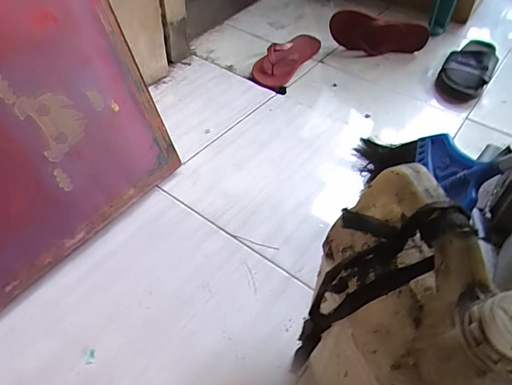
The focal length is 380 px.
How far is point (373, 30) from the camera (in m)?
1.02
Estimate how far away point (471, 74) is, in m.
0.96
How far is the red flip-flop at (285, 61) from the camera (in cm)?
102.7
